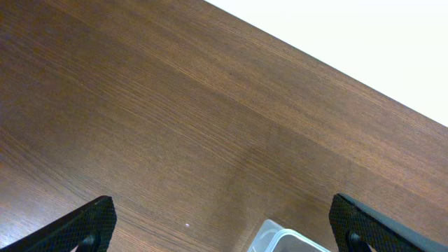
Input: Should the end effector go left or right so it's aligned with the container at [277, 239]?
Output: right
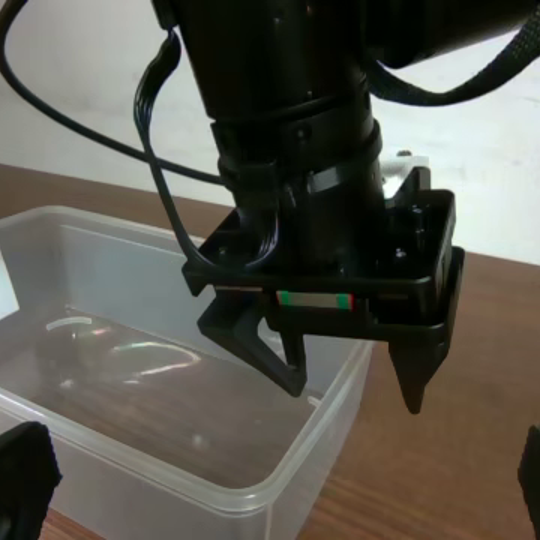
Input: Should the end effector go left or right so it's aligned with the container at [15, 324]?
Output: left
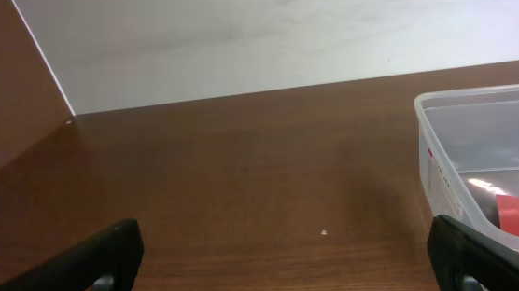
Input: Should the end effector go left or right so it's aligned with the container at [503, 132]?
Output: right
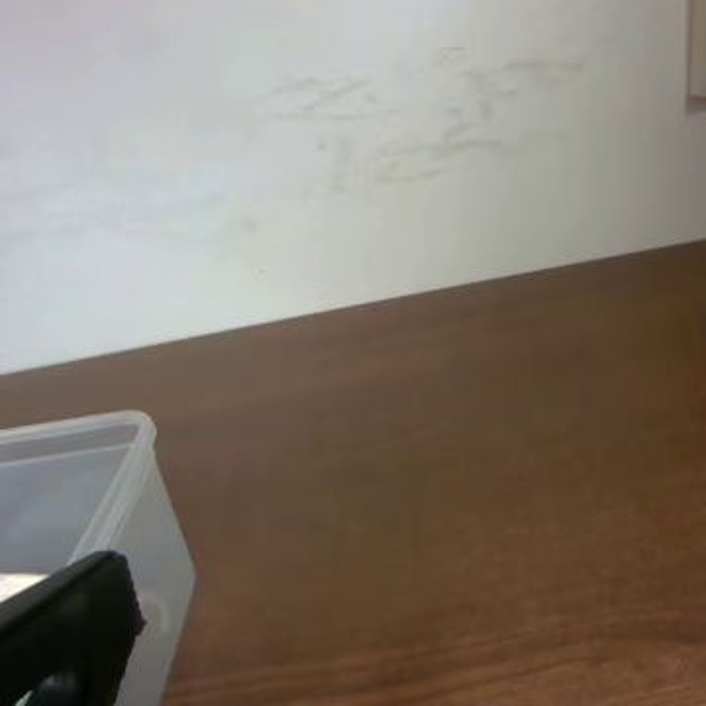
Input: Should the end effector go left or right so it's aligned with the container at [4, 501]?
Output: left
